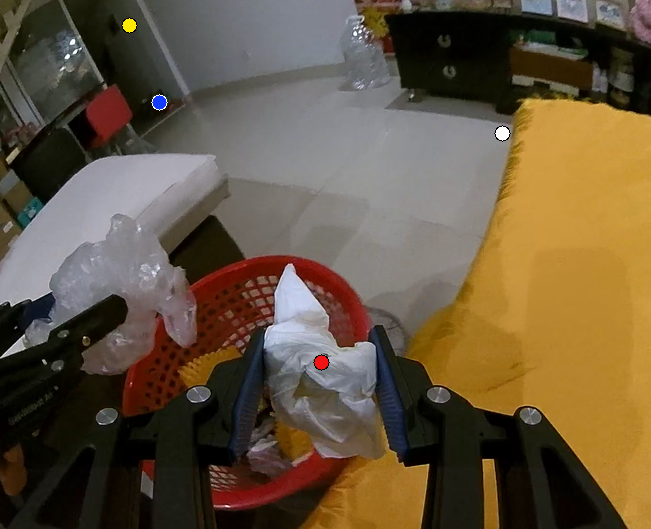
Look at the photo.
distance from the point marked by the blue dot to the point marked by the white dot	3836 mm
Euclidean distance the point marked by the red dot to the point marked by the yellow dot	4334 mm
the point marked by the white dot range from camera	950 mm
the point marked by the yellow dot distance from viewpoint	2369 mm
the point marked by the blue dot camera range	3168 mm
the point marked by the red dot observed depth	98 mm
